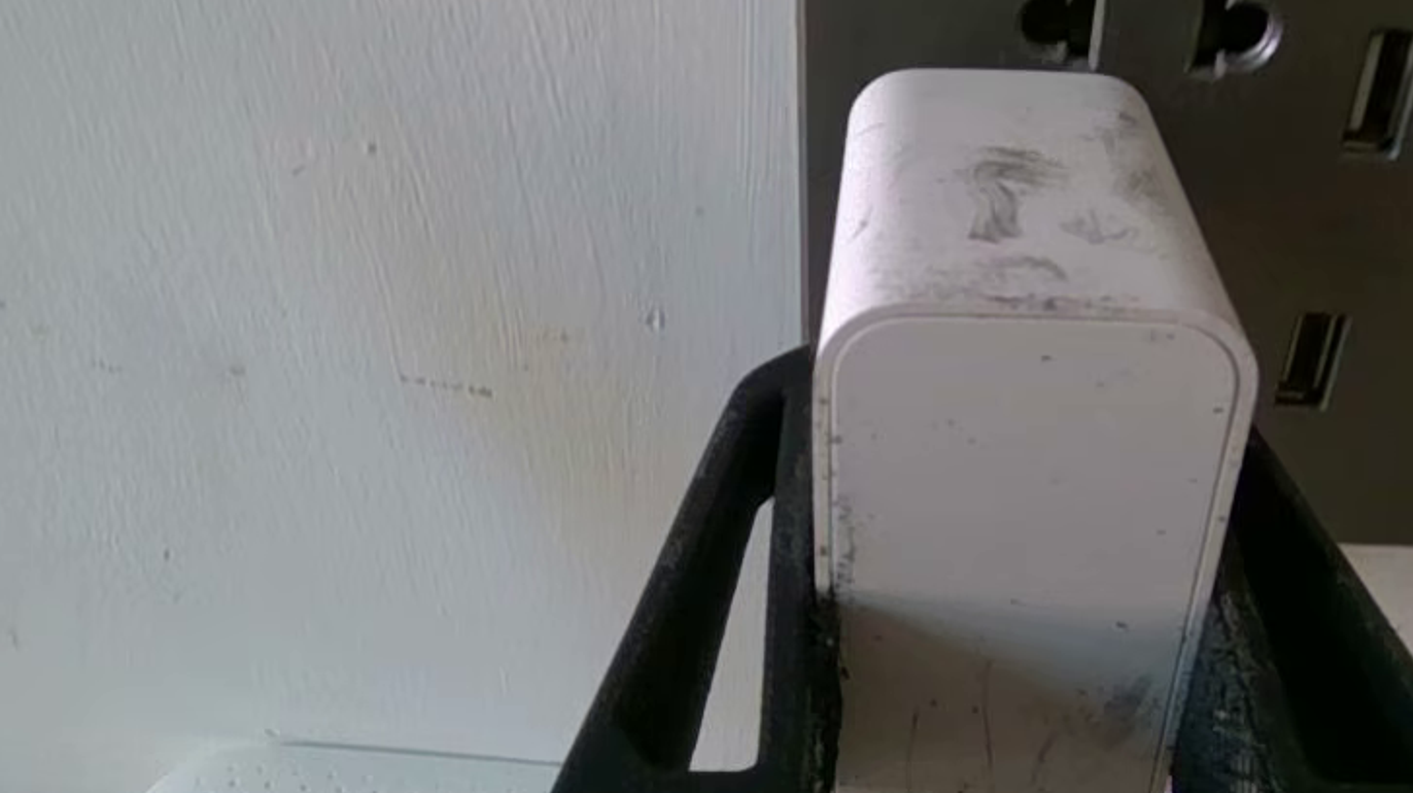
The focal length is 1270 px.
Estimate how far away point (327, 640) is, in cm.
21.6
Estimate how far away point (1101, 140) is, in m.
0.11
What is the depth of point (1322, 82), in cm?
13.6
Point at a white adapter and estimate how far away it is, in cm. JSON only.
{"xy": [1038, 378], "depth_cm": 8.7}
